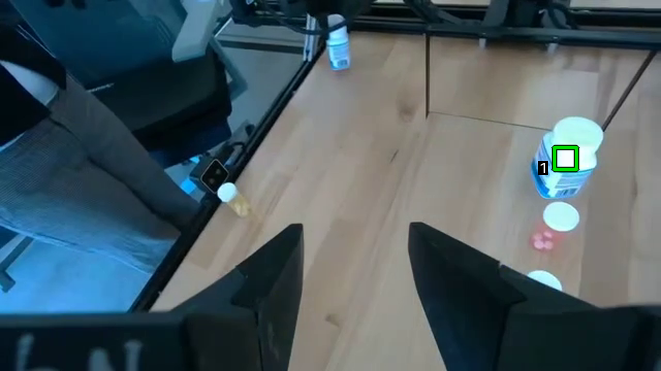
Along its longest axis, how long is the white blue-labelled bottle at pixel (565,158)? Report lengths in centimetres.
9.0cm
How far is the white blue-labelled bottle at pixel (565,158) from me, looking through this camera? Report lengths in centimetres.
31.5cm
